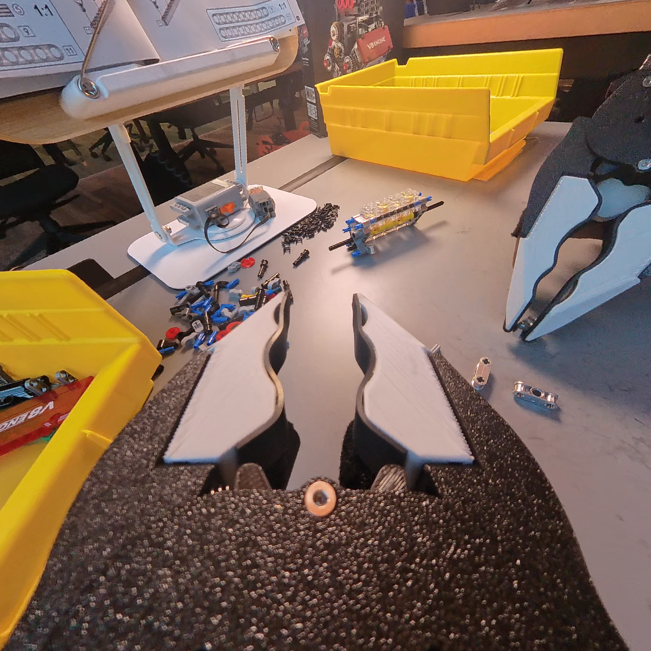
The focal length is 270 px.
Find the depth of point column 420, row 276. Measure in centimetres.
26.6 cm
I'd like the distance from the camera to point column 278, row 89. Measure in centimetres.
174.9 cm
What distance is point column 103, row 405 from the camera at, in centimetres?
15.4 cm
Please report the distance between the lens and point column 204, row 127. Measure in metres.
3.178 m
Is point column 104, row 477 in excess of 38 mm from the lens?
yes
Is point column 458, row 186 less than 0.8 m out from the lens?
yes
